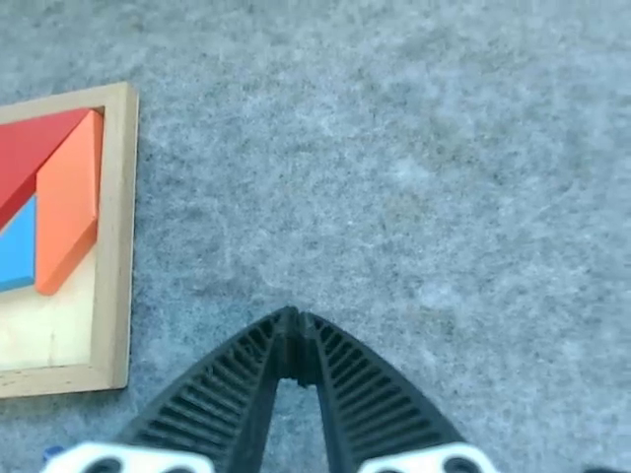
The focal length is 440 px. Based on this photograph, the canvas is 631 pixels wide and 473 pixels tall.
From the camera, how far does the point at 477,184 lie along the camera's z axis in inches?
5.92

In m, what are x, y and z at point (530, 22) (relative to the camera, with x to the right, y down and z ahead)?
(0.075, -0.079, 0.163)

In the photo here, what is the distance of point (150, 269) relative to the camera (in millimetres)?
164

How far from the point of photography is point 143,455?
7.5 centimetres

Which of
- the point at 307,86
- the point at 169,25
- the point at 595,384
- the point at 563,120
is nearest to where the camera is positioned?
the point at 595,384

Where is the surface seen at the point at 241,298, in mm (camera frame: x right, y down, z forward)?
(-30, 21, 154)

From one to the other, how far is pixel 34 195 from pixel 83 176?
22 millimetres

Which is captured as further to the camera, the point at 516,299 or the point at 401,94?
the point at 401,94

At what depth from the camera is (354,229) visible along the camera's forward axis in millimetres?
154

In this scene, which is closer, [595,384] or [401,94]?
[595,384]

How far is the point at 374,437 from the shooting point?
8.4 cm

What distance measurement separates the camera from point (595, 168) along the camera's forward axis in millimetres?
144

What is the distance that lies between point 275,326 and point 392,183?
0.222ft

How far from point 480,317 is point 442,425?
0.060 meters

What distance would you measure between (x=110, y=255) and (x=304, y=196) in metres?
0.072

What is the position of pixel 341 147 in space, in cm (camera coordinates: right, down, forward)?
(0.6, -3.3, 16.3)

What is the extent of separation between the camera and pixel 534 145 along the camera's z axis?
0.150 meters

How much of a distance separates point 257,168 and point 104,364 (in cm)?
8.6

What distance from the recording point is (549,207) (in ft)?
0.473

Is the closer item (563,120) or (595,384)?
(595,384)

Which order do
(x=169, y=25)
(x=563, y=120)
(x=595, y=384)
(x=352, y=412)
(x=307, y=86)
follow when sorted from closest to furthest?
(x=352, y=412) < (x=595, y=384) < (x=563, y=120) < (x=307, y=86) < (x=169, y=25)

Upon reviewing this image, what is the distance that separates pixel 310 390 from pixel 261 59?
129 mm

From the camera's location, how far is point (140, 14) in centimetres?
20.1
